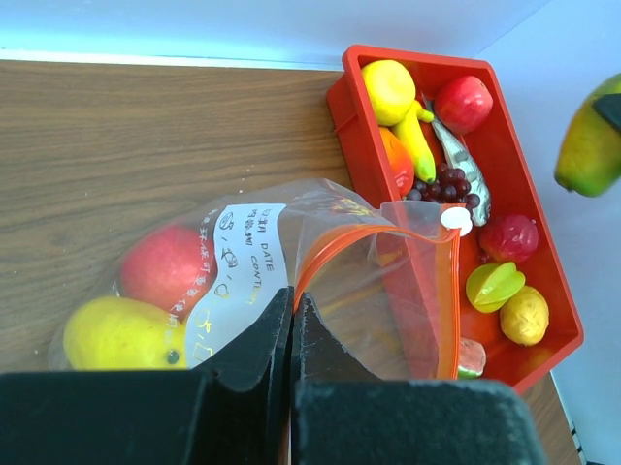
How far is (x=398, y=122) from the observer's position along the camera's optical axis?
1.541ft

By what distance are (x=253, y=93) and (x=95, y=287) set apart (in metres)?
0.263

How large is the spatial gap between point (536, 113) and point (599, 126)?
348 mm

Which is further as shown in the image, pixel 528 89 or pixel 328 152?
pixel 528 89

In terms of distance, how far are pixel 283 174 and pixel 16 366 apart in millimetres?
289

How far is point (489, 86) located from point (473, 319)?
0.346 m

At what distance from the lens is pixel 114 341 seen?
0.223m

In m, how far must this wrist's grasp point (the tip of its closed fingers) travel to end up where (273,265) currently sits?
0.023

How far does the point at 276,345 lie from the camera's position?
0.298 ft

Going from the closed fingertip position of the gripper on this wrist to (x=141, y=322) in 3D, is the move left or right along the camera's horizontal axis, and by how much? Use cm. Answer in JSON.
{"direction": "left", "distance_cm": 9.7}

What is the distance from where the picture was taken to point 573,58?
0.551m

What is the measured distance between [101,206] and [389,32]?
421mm

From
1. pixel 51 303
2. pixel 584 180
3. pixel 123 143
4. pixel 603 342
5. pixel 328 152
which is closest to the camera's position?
pixel 51 303

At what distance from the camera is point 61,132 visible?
0.319 metres

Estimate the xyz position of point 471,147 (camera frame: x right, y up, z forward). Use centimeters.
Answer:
(24.9, 14.2, 60.7)

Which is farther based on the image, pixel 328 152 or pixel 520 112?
pixel 520 112

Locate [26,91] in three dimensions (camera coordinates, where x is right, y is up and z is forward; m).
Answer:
(-0.243, 0.121, 0.313)

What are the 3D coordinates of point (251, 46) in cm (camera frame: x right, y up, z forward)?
(-7.6, 22.1, 44.0)

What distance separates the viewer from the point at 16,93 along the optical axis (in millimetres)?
308

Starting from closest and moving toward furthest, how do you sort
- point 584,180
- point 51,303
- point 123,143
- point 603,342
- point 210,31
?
point 51,303, point 584,180, point 123,143, point 210,31, point 603,342

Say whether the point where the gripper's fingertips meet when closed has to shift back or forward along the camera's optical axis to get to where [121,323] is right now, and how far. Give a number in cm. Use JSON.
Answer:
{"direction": "forward", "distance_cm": 8.1}

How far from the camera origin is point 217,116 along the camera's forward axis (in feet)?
1.312

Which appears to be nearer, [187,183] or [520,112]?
[187,183]

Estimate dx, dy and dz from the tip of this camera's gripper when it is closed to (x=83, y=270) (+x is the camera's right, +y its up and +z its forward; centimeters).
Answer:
(-18.2, -0.4, 15.7)

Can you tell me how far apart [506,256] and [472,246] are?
0.166ft

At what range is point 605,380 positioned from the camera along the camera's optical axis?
60.2 centimetres

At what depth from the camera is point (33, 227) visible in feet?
0.965
